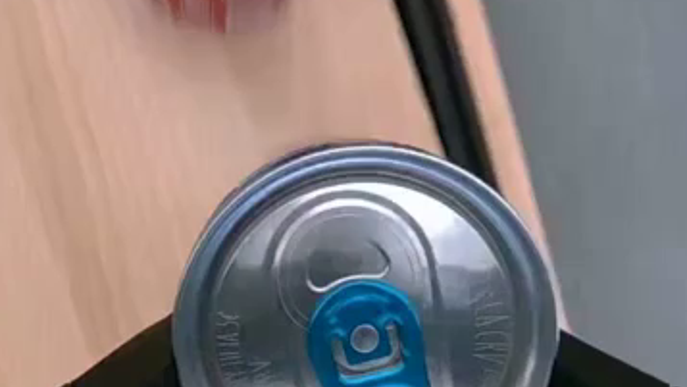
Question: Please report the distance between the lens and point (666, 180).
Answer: ~52.1 in

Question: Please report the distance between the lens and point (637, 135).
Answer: ~51.7 in

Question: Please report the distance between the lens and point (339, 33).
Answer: ~9.9 in

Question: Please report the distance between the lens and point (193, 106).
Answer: ~9.4 in

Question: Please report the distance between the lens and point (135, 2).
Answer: ~9.2 in

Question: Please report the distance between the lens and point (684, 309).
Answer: ~51.8 in

